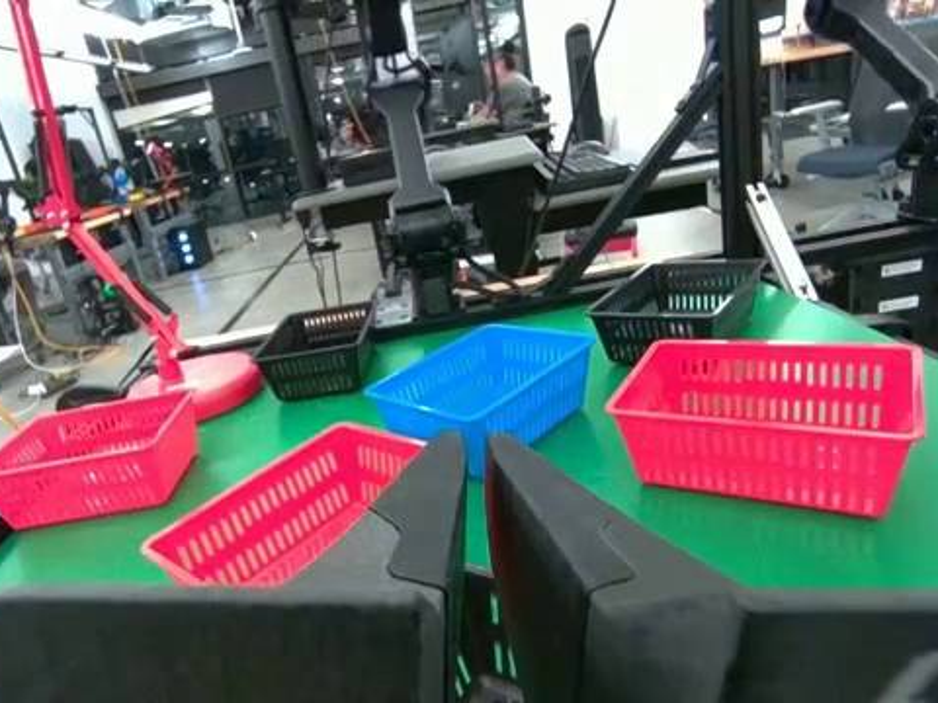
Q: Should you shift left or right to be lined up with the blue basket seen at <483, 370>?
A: right
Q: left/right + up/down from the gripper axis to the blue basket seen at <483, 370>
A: right: 0.049 m, then down: 0.143 m
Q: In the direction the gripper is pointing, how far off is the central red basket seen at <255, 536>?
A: roughly 0.221 m
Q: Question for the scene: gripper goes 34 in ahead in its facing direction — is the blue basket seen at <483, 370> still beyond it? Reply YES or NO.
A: NO
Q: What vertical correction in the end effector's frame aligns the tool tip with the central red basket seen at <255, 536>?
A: down: 0.173 m
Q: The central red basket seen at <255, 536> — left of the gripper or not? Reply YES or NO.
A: YES
